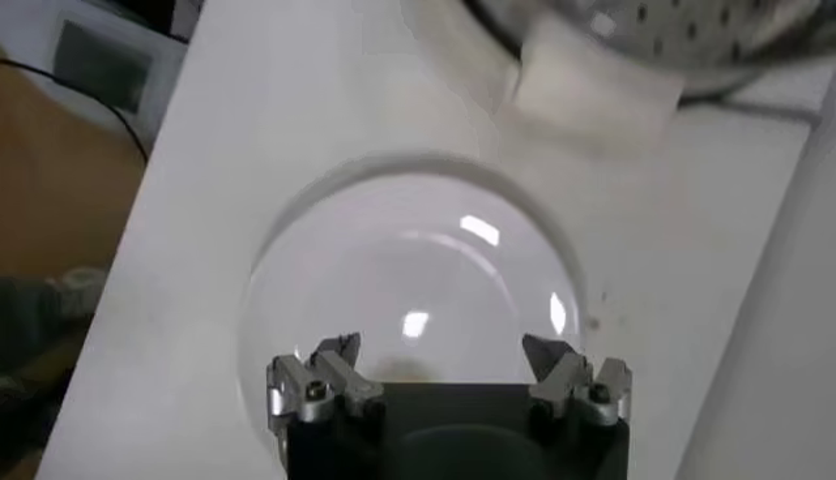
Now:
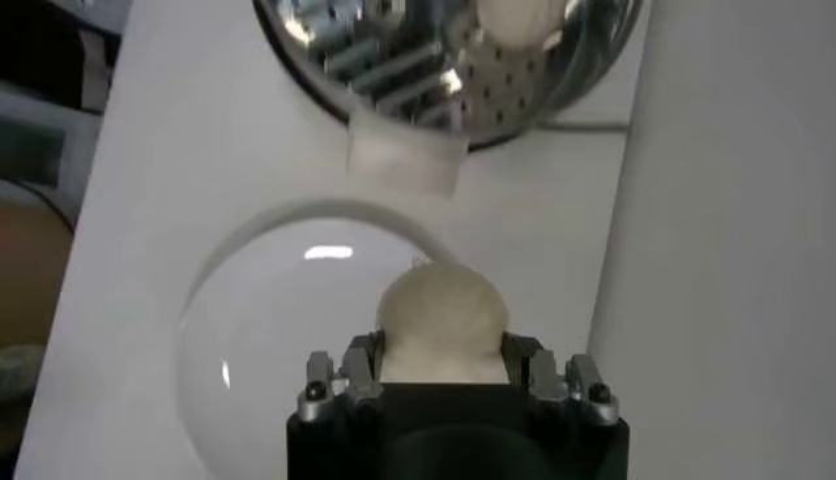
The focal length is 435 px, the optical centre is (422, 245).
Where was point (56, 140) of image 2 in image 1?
[142, 64]
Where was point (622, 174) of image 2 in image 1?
[794, 175]
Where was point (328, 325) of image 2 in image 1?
[415, 302]
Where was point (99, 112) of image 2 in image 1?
[186, 40]
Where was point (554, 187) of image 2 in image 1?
[707, 179]
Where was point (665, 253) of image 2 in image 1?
out of view
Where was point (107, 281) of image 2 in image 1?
[179, 212]
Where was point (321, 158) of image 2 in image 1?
[436, 104]
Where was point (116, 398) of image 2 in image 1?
[172, 345]
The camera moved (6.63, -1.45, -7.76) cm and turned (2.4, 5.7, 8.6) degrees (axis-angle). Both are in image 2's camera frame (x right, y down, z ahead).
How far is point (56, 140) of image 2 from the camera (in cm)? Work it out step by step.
Same point in image 1: (142, 64)
Lens distortion: small
Corrected for the turn = (142, 64) rotated by (-2.4, -5.7, -8.6) degrees = (57, 122)
Disparity in y = 122 − 140 = -18 px
Pixels from centre = 122 − 245 = -123 px
Depth = (focal length × move down − pixels from centre × move ahead) / disparity = (435 × (-1.45) − (-123) × (-7.76)) / (-18) = (-630.75 − 954.48) / (-18) = -1585.23 / (-18) = 88.1 cm
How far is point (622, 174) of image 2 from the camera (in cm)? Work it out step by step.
Same point in image 1: (794, 175)
Lens distortion: small
Corrected for the turn = (794, 175) rotated by (-2.4, -5.7, -8.6) degrees = (711, 151)
Disparity in x = 711 − 622 = 89 px
Pixels from centre = 711 − 422 = 289 px
Depth = (focal length × move right − pixels from centre × move ahead) / disparity = (435 × 6.63 − 289 × (-7.76)) / 89 = (2884.05 − (-2242.64)) / 89 = 5126.69 / 89 = 57.6 cm
